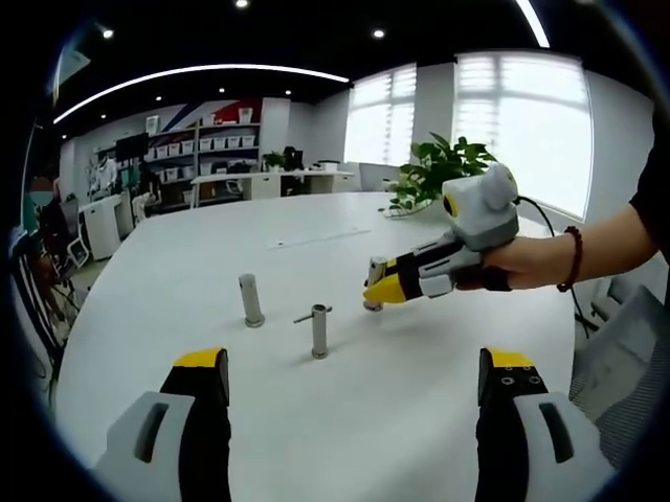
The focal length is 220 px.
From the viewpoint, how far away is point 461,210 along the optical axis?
189 millimetres

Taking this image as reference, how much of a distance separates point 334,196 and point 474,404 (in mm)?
1121

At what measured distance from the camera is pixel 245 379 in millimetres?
176

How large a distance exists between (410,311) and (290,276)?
20.4 centimetres

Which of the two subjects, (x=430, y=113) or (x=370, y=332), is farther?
(x=430, y=113)

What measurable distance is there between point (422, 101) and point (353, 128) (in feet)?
6.228

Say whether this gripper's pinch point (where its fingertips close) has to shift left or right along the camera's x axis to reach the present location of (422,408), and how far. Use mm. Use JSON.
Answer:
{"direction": "right", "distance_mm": 65}

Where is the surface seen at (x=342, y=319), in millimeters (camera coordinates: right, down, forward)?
(-8, 84, 280)

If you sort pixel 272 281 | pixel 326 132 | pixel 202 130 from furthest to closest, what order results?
pixel 326 132, pixel 202 130, pixel 272 281

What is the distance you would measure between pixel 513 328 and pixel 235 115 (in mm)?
6061

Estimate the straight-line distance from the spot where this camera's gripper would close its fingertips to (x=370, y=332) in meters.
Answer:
0.152

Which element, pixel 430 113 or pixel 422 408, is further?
pixel 430 113

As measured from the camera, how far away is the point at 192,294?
282 millimetres

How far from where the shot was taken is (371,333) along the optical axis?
25.8cm

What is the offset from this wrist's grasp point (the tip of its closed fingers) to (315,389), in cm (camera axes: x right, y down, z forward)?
(-3.5, 6.9, 6.4)

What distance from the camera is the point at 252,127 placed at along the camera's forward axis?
4342 millimetres

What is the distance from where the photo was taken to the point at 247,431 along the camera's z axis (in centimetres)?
12.5

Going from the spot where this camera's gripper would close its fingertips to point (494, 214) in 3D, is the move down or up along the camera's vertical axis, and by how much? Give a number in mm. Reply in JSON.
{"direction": "up", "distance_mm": 95}

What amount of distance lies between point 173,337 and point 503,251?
1.268 ft

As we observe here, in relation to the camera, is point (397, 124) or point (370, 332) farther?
point (397, 124)

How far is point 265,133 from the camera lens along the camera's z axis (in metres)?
4.561

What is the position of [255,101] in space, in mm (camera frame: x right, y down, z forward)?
(-2353, -3862, 4255)

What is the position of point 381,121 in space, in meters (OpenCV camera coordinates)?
(0.580, -2.374, 3.422)

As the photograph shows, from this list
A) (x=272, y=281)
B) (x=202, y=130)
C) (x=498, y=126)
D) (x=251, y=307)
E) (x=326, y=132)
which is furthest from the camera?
(x=326, y=132)

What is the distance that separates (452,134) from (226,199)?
4130mm

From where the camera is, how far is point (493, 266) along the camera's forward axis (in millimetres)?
191

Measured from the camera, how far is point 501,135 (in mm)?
1782
